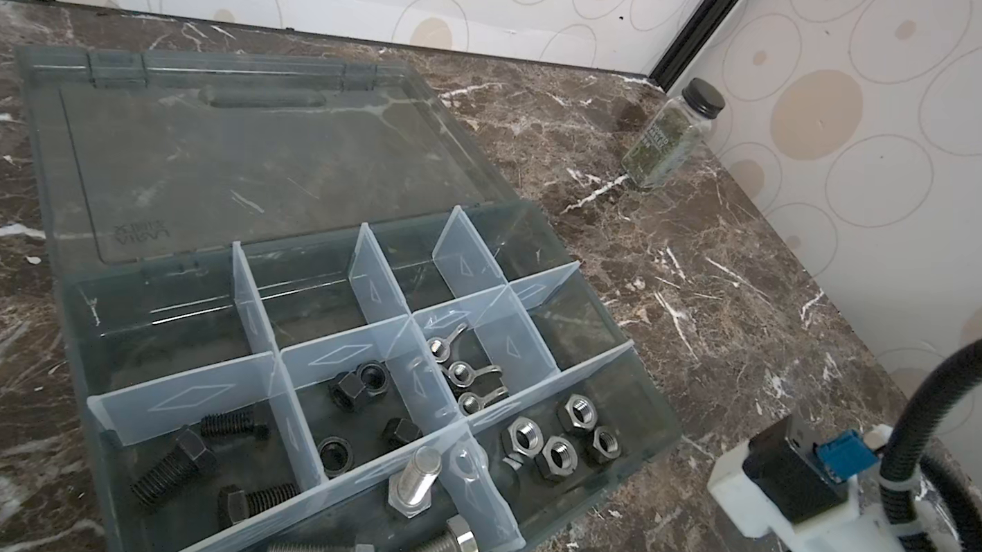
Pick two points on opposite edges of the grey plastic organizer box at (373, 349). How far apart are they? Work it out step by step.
True size ≈ 29.9 cm
Endpoints: (78, 406), (603, 306)
Apparent size = √((603 − 78)² + (406 − 306)²) = 534 px
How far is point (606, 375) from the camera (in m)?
0.34
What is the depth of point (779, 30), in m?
0.64
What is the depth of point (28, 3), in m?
0.34
